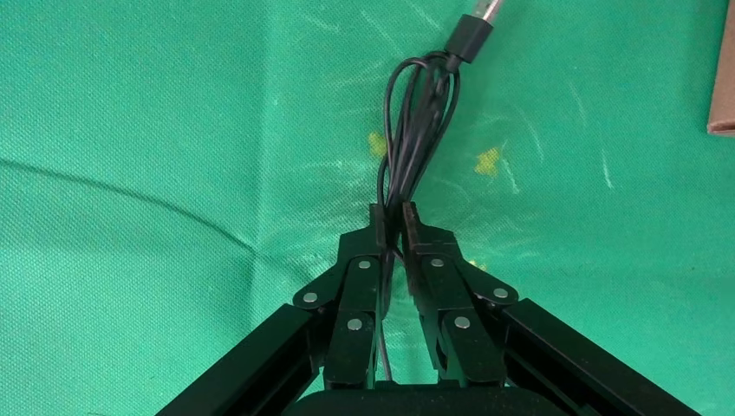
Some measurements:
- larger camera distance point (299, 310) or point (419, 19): Point (419, 19)
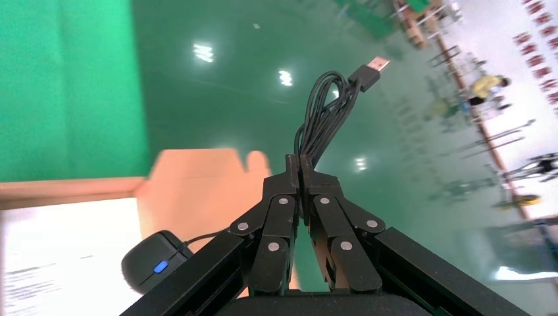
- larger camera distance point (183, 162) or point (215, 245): Point (183, 162)
